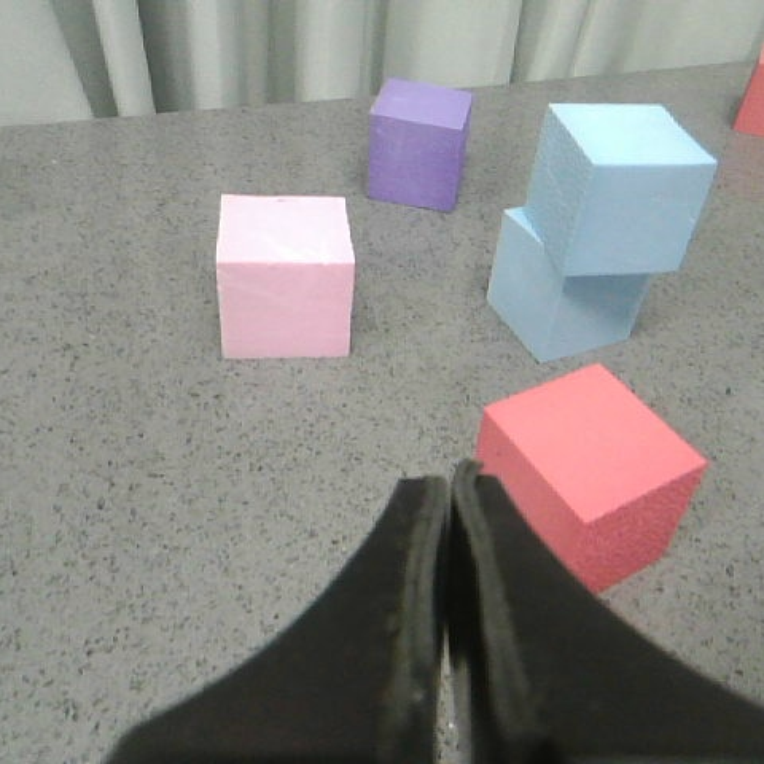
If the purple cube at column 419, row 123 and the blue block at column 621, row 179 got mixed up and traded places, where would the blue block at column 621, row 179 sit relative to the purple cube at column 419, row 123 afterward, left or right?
Left.
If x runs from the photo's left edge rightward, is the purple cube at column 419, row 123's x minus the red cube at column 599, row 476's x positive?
No.
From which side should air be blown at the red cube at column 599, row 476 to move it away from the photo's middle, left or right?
Left.
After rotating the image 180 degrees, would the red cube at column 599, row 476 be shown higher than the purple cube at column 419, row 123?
Yes.
